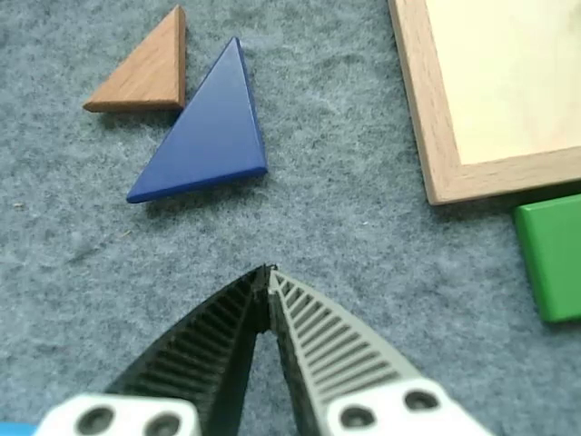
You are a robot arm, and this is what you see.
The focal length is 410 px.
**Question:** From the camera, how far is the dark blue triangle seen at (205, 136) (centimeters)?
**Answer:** 13.4 centimeters

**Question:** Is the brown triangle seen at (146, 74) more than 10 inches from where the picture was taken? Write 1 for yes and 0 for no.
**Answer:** 0

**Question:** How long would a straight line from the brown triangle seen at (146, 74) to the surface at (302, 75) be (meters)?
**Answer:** 0.052 meters

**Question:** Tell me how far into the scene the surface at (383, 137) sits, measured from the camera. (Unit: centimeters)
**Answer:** 13.7 centimeters

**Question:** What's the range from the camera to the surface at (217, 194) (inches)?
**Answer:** 5.6 inches

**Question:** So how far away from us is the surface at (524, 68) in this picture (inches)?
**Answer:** 5.1 inches

